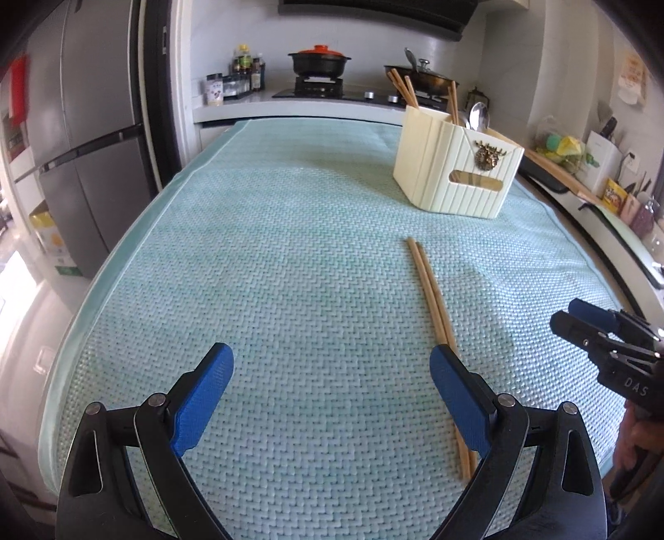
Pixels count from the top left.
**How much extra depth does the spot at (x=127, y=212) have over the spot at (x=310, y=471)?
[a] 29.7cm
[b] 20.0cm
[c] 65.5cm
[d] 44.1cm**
c

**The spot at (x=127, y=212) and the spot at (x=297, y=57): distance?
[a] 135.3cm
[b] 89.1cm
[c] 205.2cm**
b

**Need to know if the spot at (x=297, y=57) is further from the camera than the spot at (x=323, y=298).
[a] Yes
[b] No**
a

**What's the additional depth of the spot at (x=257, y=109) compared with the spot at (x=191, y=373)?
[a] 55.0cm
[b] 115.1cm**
a

